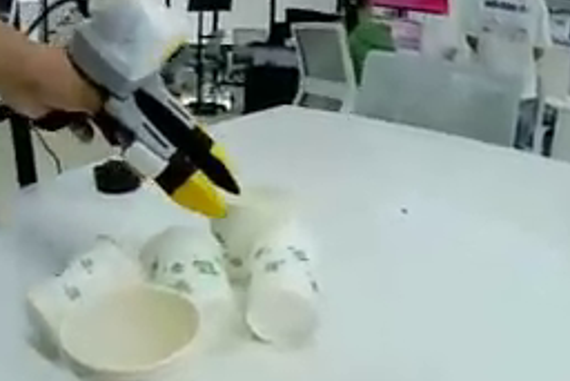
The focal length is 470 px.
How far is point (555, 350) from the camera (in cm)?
33.7
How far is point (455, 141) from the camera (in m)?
1.031
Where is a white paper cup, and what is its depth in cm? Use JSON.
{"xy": [283, 295], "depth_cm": 34.0}
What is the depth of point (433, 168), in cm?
82.0
